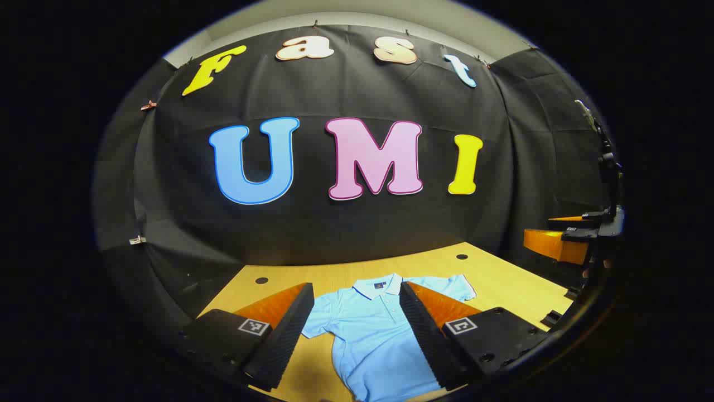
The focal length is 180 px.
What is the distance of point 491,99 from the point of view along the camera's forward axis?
0.614m

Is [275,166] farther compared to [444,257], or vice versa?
[444,257]

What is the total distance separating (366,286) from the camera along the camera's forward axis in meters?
0.536

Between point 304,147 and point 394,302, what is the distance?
60.9 cm

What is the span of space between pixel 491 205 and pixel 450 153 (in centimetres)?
39.3

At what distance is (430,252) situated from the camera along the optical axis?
0.772 metres

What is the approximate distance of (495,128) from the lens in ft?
2.147

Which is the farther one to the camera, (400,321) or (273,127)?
(273,127)

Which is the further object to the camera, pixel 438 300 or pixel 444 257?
pixel 444 257

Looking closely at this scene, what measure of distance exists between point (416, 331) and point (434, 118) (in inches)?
30.13

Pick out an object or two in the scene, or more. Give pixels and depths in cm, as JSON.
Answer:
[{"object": "light blue polo shirt", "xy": [368, 334], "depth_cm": 31.5}, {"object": "wooden table", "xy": [502, 279], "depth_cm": 42.6}]

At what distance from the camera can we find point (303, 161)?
22.08 inches

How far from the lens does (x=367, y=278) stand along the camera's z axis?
0.603 m

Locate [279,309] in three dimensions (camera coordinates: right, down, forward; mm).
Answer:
(-54, 78, 91)

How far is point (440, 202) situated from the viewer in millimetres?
706

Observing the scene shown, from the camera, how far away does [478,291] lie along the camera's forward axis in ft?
1.355

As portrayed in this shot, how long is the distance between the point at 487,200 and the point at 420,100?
2.049 ft

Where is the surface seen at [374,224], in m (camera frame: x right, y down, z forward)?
(0.051, 0.082, 0.677)
